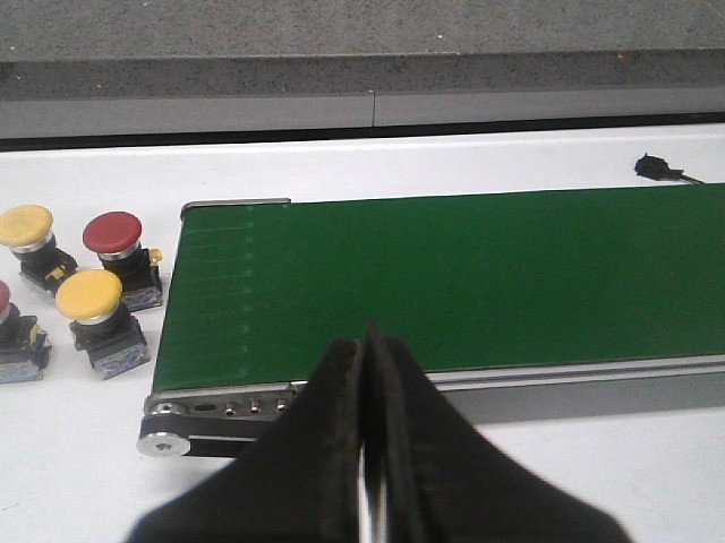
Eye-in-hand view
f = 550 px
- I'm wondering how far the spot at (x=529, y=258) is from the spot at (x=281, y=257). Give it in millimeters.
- Between the spot at (x=281, y=257) and the spot at (x=529, y=258), the distance is 169 mm.
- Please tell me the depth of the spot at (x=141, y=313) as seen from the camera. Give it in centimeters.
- The range from the camera to the spot at (x=141, y=313) is 42.5 cm.
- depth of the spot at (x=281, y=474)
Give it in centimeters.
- In this image, the depth of the spot at (x=281, y=474) is roughly 6.8 cm.
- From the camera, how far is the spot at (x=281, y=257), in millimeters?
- In this image, the depth of the spot at (x=281, y=257) is roughly 376 mm.
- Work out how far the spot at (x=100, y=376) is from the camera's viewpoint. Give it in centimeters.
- In this image, the depth of the spot at (x=100, y=376) is roughly 38.8 cm.
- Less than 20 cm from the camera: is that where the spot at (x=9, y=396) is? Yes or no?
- No.
